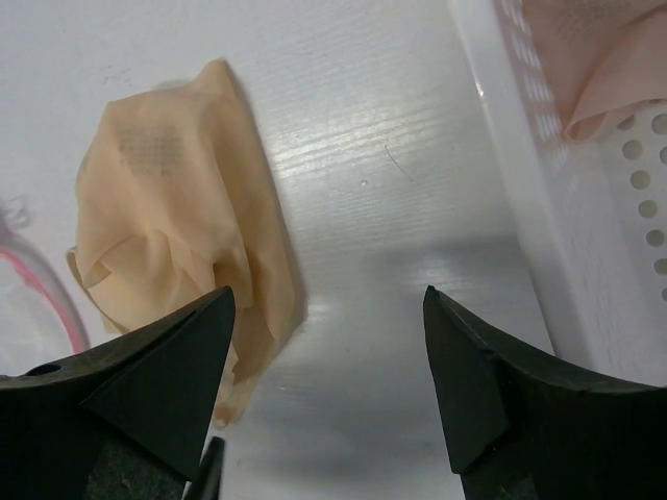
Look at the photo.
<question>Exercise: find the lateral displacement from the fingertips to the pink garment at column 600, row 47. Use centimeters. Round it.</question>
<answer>right by 10 centimeters</answer>
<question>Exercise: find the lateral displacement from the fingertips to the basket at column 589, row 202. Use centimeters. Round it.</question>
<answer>right by 10 centimeters</answer>
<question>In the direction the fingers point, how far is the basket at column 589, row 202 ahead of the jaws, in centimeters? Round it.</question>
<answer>3 centimeters</answer>
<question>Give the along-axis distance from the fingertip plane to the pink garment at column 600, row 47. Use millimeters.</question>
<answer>66 millimeters</answer>
